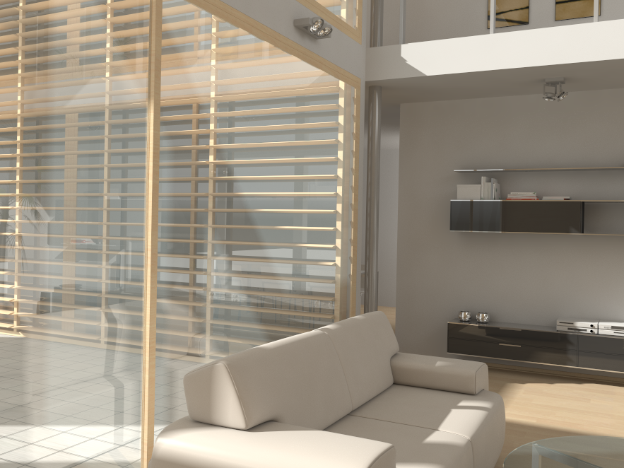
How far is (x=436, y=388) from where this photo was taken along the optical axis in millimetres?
3700

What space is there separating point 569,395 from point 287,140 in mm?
3190

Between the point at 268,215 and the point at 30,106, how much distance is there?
6.23 ft

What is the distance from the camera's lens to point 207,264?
144 inches

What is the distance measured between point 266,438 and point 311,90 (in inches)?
119

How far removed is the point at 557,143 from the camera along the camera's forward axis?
5.95m

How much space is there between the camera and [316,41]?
15.8 feet

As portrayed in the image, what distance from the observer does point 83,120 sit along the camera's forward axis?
9.36 ft

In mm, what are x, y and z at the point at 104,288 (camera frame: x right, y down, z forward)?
(-984, 256, 2992)

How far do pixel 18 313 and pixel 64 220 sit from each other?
440 millimetres

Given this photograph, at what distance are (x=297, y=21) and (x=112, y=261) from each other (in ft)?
7.68

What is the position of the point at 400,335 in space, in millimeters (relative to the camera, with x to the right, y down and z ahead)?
(944, 1083, 6683)

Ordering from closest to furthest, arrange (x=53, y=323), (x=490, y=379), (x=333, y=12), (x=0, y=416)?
(x=0, y=416)
(x=53, y=323)
(x=333, y=12)
(x=490, y=379)

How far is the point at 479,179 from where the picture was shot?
6.29 metres

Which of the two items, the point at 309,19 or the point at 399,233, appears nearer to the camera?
the point at 309,19

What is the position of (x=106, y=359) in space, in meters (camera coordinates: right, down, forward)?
(-0.98, 0.60, 3.02)

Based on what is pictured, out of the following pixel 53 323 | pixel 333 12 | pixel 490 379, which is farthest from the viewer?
pixel 490 379

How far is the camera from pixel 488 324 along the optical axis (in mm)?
6004

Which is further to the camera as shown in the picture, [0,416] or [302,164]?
[302,164]

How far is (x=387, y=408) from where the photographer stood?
333 cm

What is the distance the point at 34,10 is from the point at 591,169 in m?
4.82

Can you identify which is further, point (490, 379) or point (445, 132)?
point (445, 132)

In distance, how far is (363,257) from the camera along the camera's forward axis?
10978 millimetres
